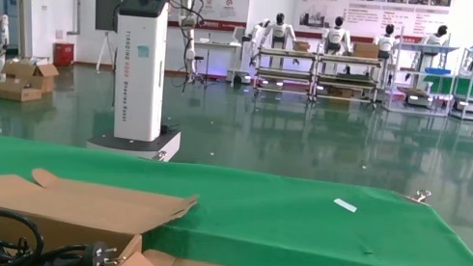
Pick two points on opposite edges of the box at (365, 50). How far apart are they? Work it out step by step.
Actual size ≈ 33.8 cm
Edge pixels: (354, 49), (377, 52)
Apparent size = √((377 − 354)² + (52 − 49)²) = 23 px
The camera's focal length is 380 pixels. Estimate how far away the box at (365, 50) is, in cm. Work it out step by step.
Distance from the camera = focal length × actual size ÷ apparent size = 380 × 33.8 ÷ 23 = 558.4 cm
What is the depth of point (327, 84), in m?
5.873
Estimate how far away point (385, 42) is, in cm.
562.8
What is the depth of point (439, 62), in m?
5.718
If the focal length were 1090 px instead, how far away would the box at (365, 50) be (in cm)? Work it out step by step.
Distance from the camera = focal length × actual size ÷ apparent size = 1090 × 33.8 ÷ 23 = 1601.8 cm
